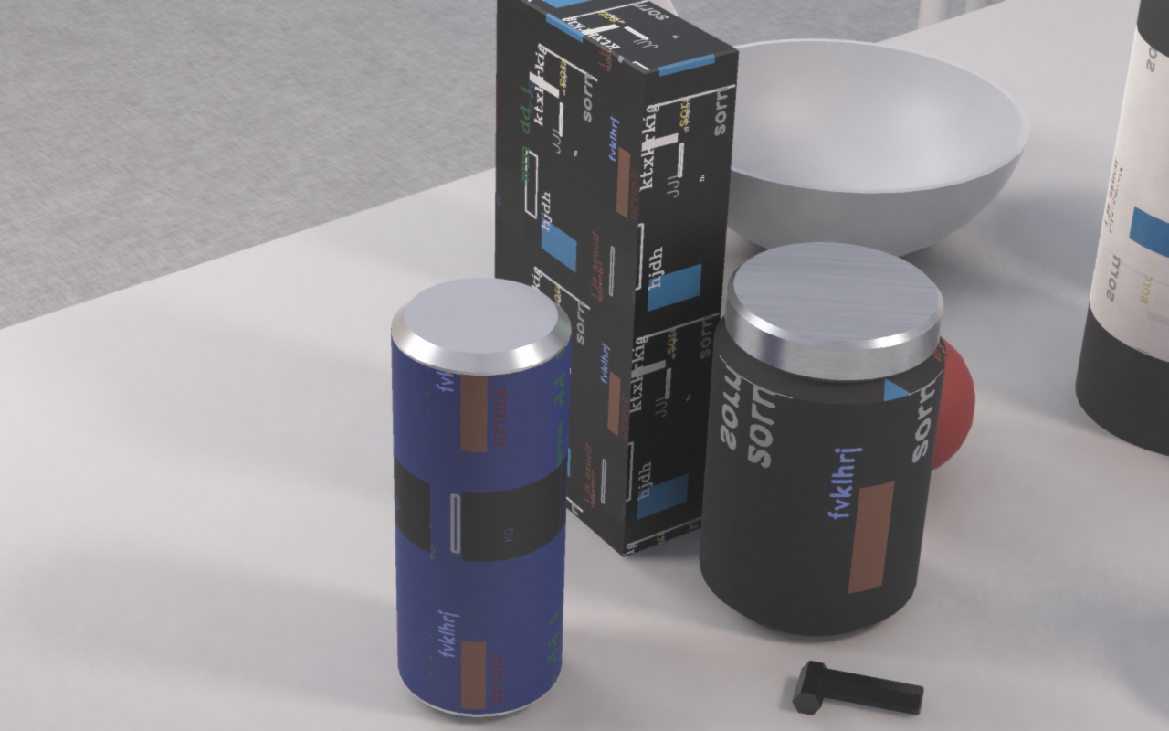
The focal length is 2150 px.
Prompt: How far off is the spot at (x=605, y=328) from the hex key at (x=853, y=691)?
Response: around 14.5 cm

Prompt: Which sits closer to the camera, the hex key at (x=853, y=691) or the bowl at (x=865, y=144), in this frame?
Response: the hex key

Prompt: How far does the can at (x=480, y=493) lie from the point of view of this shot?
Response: around 63.1 cm

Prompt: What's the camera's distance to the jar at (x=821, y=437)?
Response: around 67.4 cm

